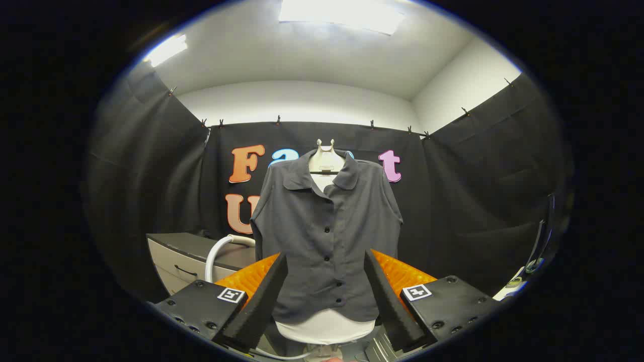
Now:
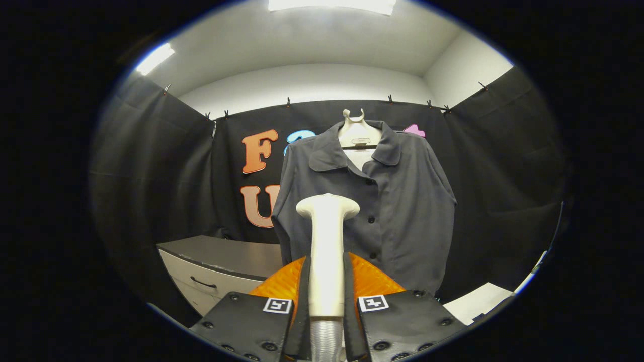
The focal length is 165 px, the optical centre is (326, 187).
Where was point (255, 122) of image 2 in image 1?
[246, 135]
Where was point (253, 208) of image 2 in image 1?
[234, 215]
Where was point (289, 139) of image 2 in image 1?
[274, 155]
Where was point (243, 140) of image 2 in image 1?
[233, 151]
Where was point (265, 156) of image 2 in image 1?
[251, 168]
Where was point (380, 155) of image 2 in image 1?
[339, 180]
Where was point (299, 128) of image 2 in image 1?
[284, 147]
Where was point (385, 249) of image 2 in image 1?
[337, 254]
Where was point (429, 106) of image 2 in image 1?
[409, 132]
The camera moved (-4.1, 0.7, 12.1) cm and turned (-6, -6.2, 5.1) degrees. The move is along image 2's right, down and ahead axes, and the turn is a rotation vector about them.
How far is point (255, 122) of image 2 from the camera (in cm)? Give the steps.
In image 1: (246, 135)
Lens distortion: too large to triangulate
Depth by eye ≈ 116.8 cm
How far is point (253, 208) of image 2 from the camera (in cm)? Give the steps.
In image 1: (234, 215)
Lens distortion: too large to triangulate
Depth by eye ≈ 107.8 cm
